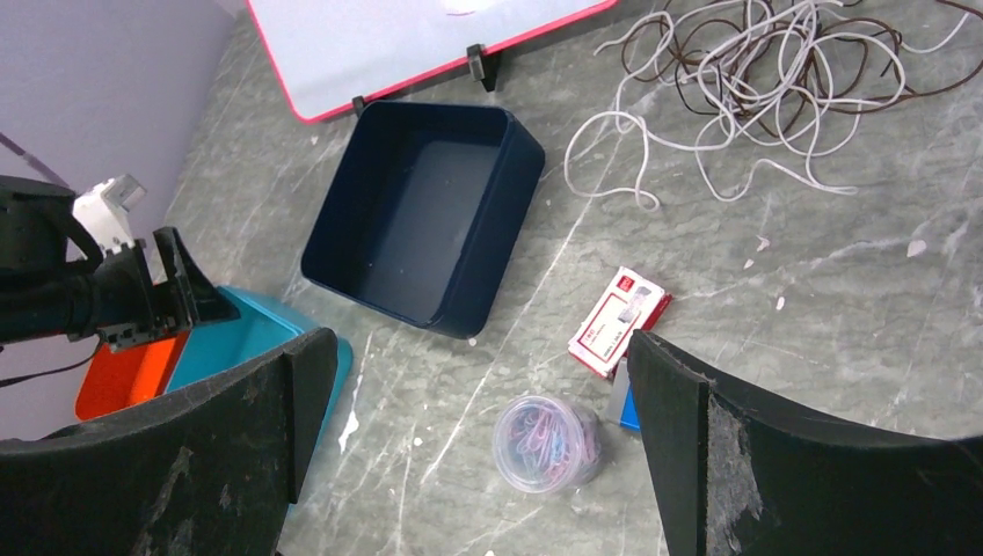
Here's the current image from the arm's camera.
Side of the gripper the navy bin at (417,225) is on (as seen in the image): left
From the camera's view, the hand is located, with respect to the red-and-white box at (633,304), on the left.
